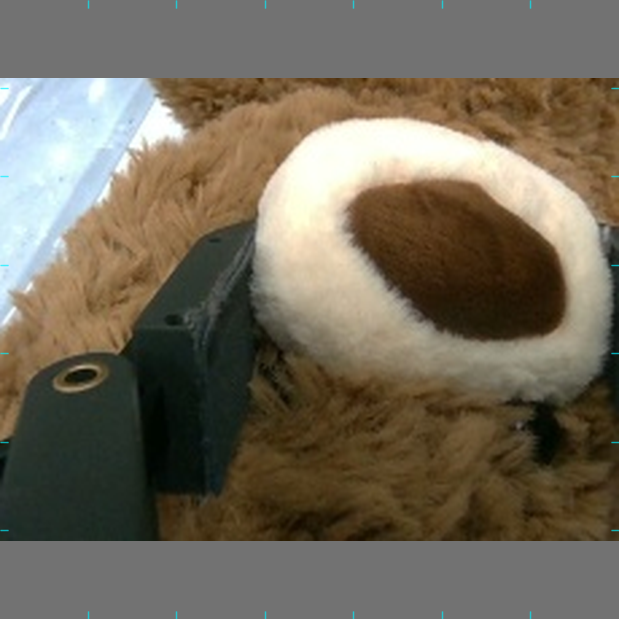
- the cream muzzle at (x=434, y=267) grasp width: 0.055 meters
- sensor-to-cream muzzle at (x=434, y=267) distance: 0.089 meters
